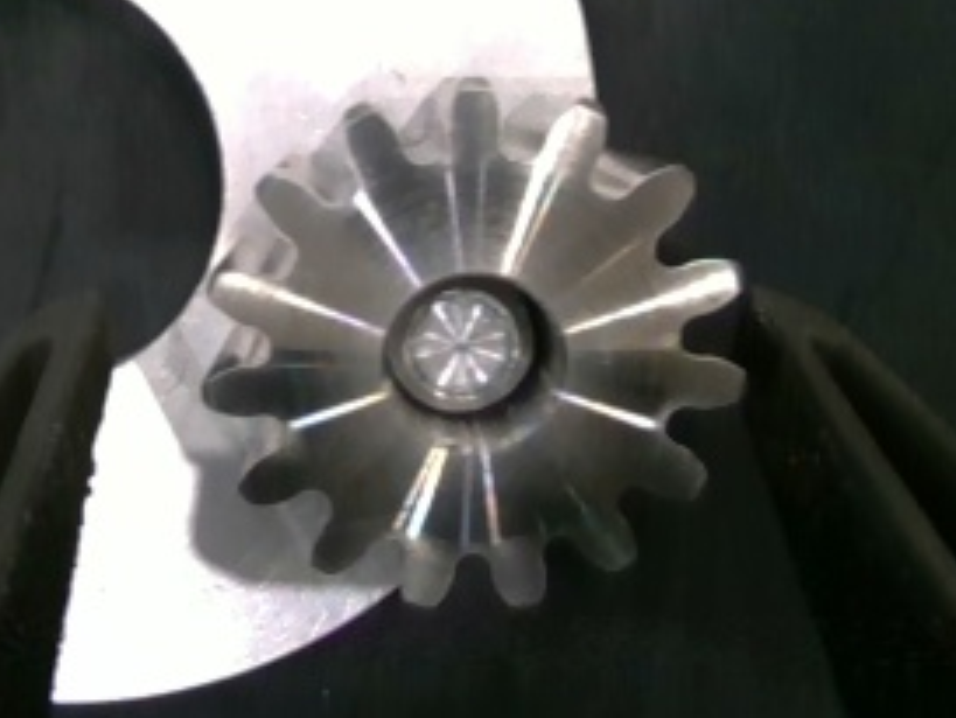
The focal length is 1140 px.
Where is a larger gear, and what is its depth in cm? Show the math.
Position in the image: (460, 359)
Endpoints: (474, 82), (474, 551)
Size in the image = 551 - 82 = 469 px
Actual size ≈ 4.3 cm
Depth = focal length × actual size / size in the image = 1140 × 4.3 / 469 = 10.5 cm
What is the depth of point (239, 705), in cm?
15.6
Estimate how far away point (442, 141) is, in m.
0.10
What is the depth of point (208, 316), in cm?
13.5
